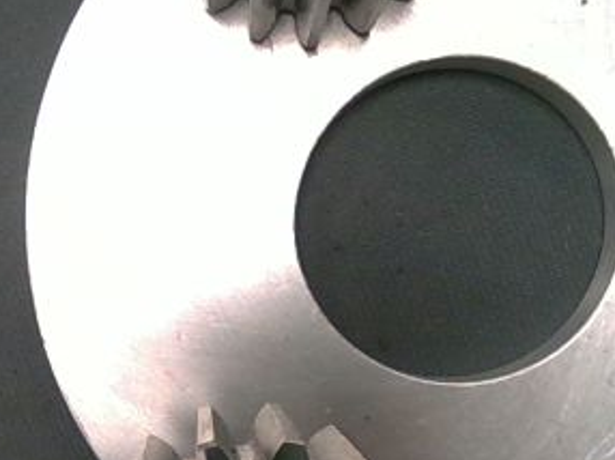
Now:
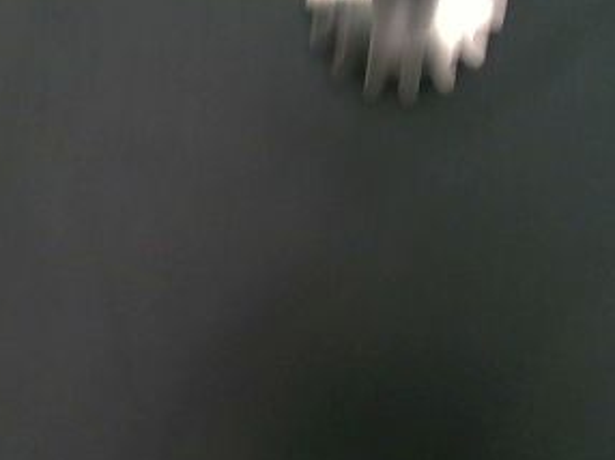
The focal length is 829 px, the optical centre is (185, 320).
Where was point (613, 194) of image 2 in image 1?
out of view
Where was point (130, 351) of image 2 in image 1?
out of view
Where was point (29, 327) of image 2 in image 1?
out of view
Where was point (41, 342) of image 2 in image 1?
out of view
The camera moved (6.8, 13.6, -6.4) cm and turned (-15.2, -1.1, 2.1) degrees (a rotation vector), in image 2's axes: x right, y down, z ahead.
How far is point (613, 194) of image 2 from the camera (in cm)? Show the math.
Match in image 1: out of view, so can't triangulate
Depth ≈ 22.8 cm
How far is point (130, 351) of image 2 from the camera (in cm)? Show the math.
Match in image 1: out of view, so can't triangulate
Depth ≈ 25.4 cm
